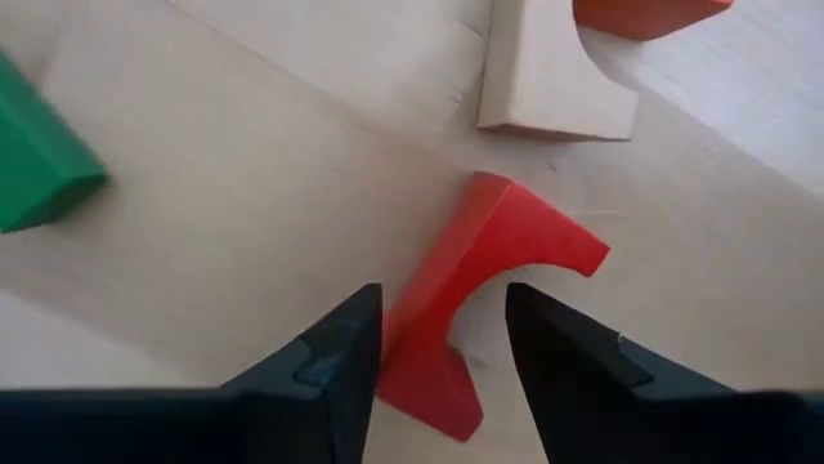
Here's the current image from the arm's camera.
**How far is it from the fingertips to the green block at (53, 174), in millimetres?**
104 mm.

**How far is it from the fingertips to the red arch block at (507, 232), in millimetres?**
26 mm.

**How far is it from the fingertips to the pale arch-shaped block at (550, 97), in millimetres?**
55 mm.

